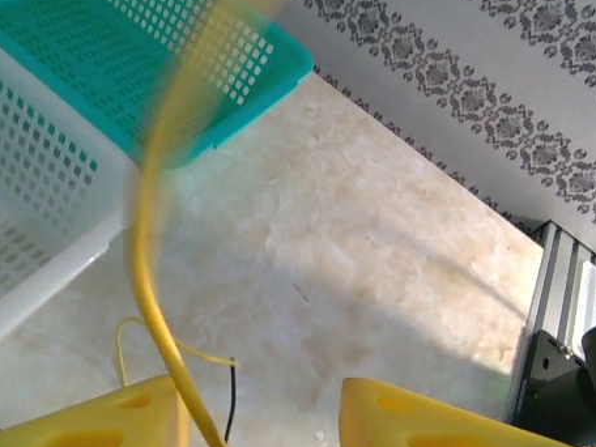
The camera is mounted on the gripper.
Query: From where this photo was taken, how far away is the point at (x=441, y=265) (inches)? Just the number.
Result: 23.4
Query: How far are the point at (x=513, y=384) and the point at (x=441, y=265) from each other (inches)? Just the number.
Result: 5.5
Query: distance from camera to the point at (x=132, y=425) (inches)? Just the number.
Result: 2.8
Query: How far into the scene is the point at (x=513, y=384), counting from the camera (inches)? Just the number.
Result: 21.1
Query: Please tell me whether the point at (x=456, y=136) or the point at (x=16, y=98) is farther from the camera.
Result: point at (x=456, y=136)
Query: Give me the direct distance from the point at (x=464, y=353) to the point at (x=356, y=201). In inches, please. Just the number.
Result: 7.7
Query: Could you estimate how far the point at (x=356, y=201) is from the camera (inches)? Just the number.
Result: 23.4
